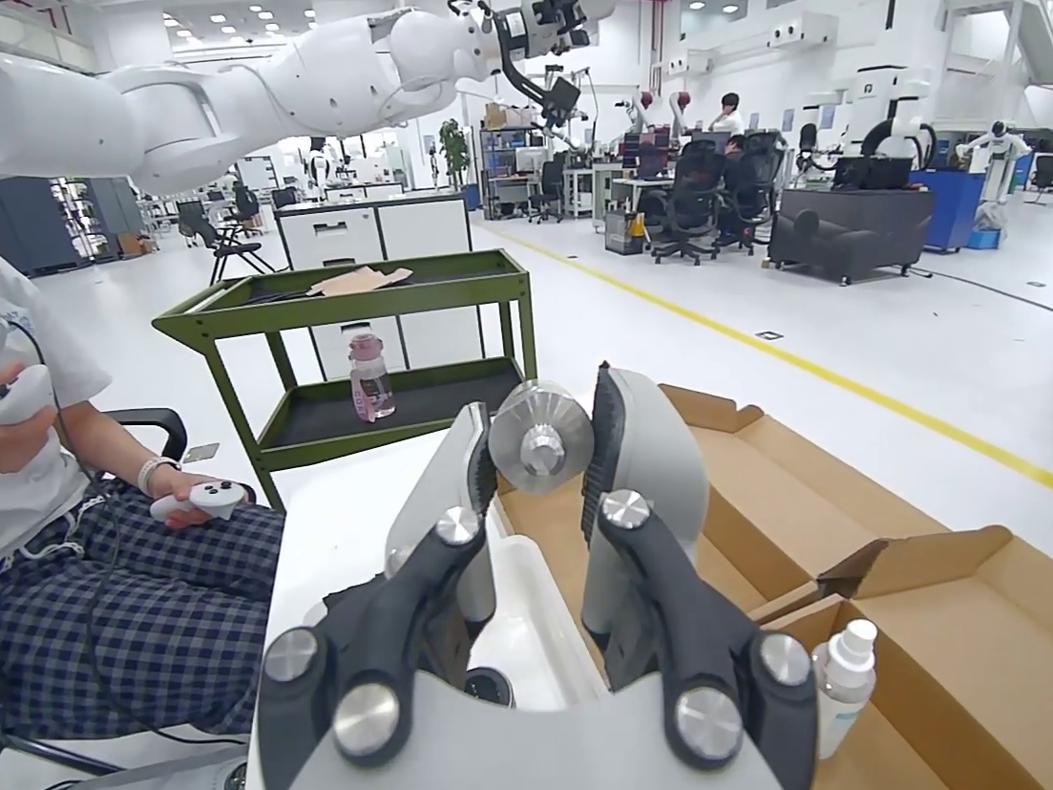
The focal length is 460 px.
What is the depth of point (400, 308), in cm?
89.9
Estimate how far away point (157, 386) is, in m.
2.417
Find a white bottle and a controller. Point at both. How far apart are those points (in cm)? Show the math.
White bottle: pixel (843, 665), depth ~ 26.5 cm
Controller: pixel (211, 497), depth ~ 62.5 cm
Difference across the image ~ 66.0 cm
Depth difference = 62.5 - 26.5 = 36.0 cm
Distance = sqrt(difference across the image**2 + depth difference**2) = sqrt(66.0**2 + 36.0**2) = 75.2 cm
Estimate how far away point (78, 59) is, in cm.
500.9
